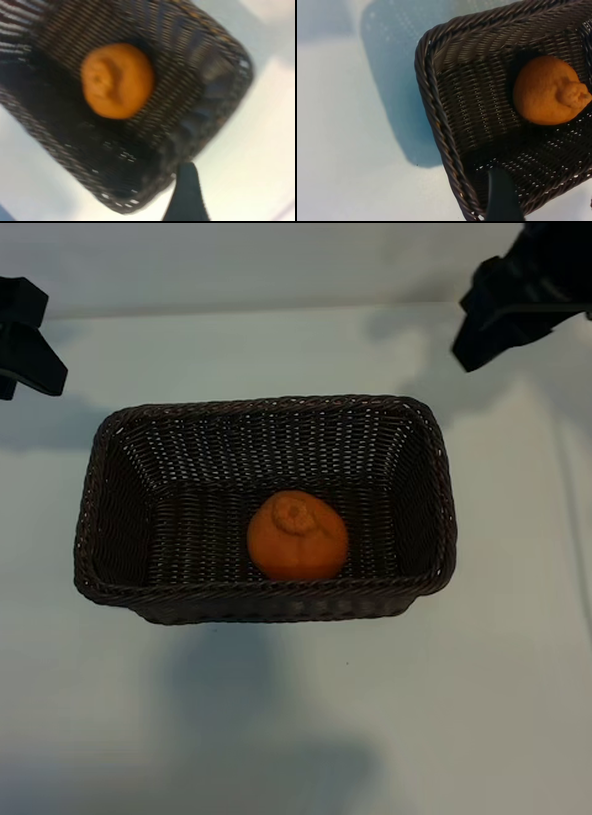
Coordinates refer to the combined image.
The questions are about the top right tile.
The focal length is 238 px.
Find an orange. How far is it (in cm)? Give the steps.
Position in the image: (548, 92)
Edges: (522, 67), (573, 118)
Size in the image = sqrt((573 - 522)^2 + (118 - 67)^2) = 72 px
True size: about 9.4 cm
Distance = focal length * true size / size in the image = 238 * 9.4 / 72 = 31.1 cm
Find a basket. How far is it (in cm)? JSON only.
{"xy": [435, 106], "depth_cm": 22.8}
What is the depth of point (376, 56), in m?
0.295
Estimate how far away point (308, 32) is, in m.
0.265
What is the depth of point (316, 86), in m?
0.275
